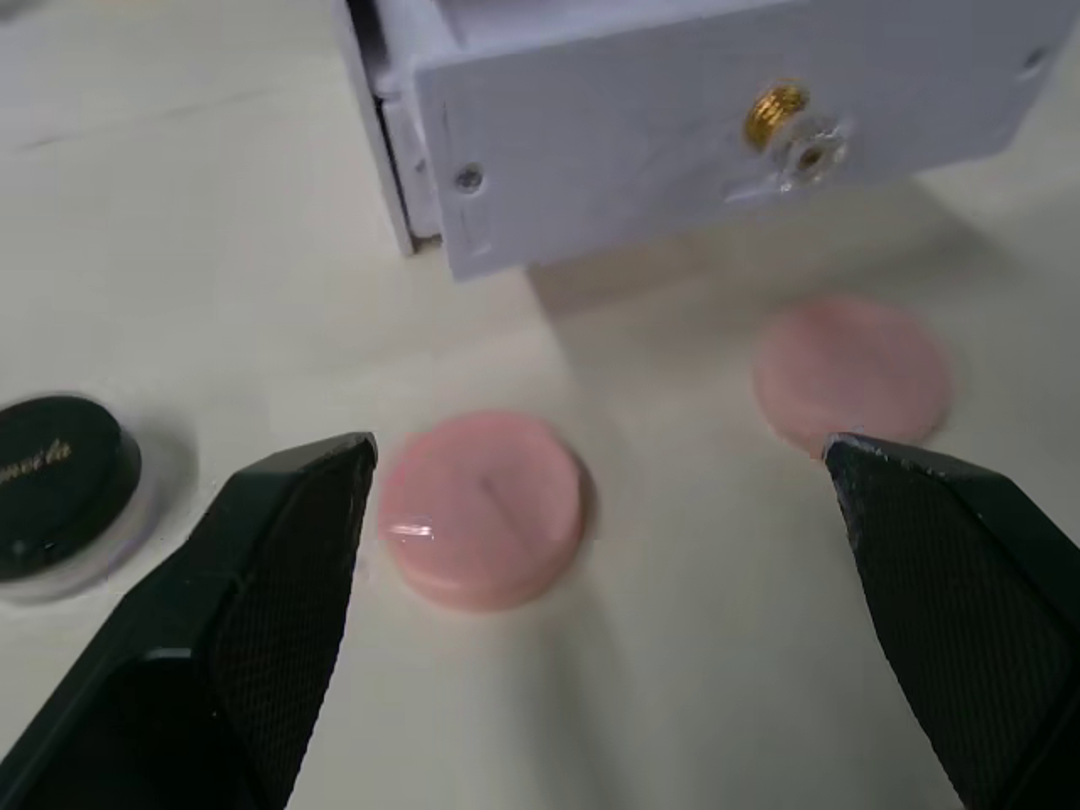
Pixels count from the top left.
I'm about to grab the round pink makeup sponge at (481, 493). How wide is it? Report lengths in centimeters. 5.4 centimeters
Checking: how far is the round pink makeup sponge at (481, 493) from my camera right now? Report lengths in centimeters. 17.9 centimeters
